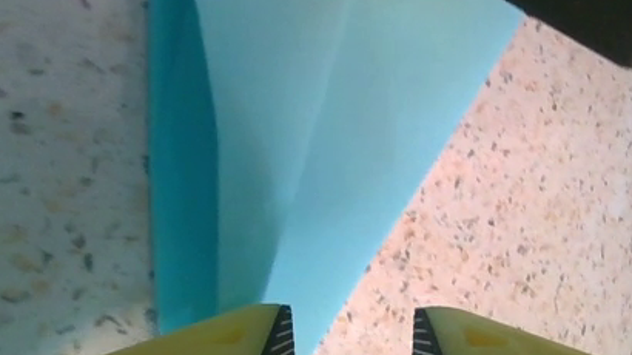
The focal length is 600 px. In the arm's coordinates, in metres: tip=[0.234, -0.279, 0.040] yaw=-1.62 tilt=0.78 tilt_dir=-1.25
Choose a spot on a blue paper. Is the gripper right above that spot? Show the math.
Blue paper: pixel (322, 57)
Going straight down, the gripper lands at: (243, 263)
Offset right in the image ≈ 0.020 m
Offset up in the image ≈ 0.038 m
Image right, in the arm's axes = (cos(yaw), sin(yaw)) = (cos(-1.62), sin(-1.62)) = (-0.049, -0.999)
Image up, in the arm's axes = (-sin(yaw), cos(yaw)) = (0.999, -0.049)
Move = offset right × image right + offset up × image up = 0.020 × (-0.049, -0.999) + 0.038 × (0.999, -0.049) = (0.037, -0.022) m
New position = tip + move = (0.234, -0.279) + (0.037, -0.022) = (0.271, -0.301) m
Length of the move = √(0.037² + (-0.022)²) = 0.043 m
Lined up (within 0.02 m)? 0.043 ≥ 0.02, so no
